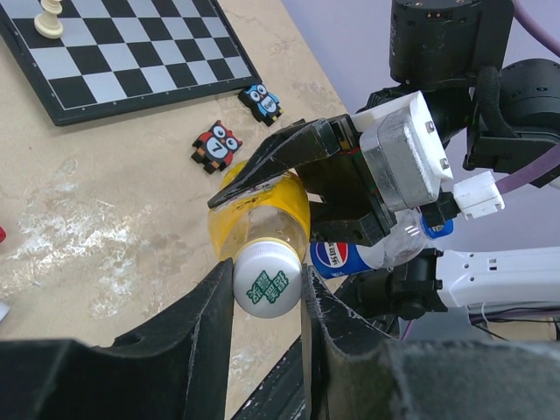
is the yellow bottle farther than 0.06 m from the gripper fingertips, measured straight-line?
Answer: No
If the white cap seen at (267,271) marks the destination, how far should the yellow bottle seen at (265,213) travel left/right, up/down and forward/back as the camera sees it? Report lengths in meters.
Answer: Right: 0.003 m, down: 0.023 m, back: 0.038 m
